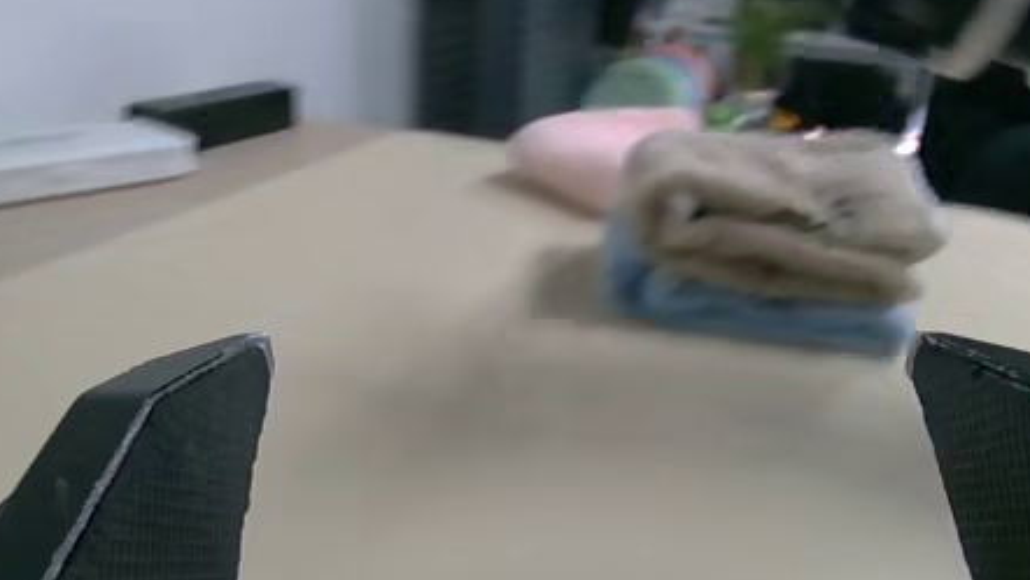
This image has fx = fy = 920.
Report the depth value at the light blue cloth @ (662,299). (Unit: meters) 0.466
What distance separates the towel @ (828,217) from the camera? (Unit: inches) 17.6
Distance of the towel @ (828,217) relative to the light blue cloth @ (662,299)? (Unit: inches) 3.5
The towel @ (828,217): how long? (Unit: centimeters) 15.3
